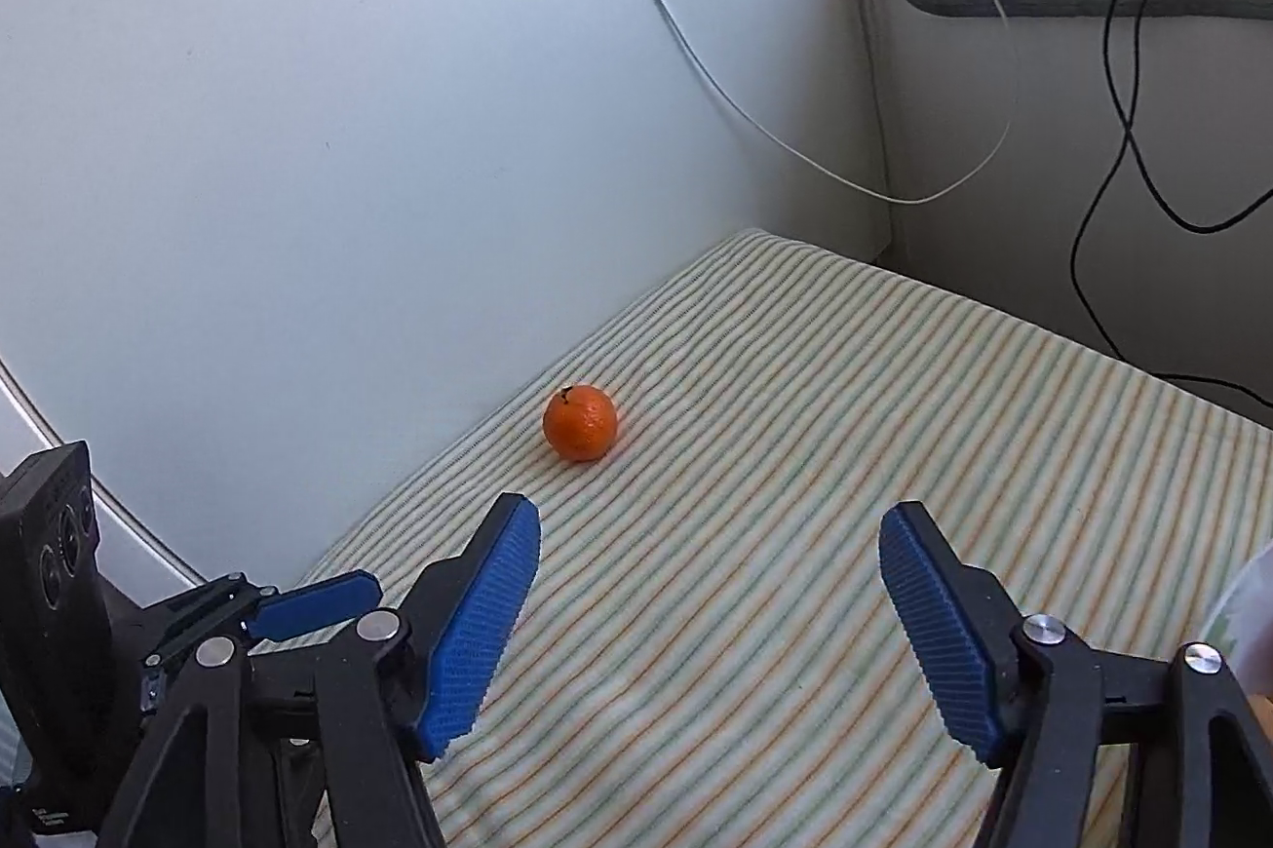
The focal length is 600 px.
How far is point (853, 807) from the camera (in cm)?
13.9
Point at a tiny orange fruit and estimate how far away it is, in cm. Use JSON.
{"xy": [578, 420], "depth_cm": 27.5}
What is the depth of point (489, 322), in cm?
32.8
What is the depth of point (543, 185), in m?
0.320
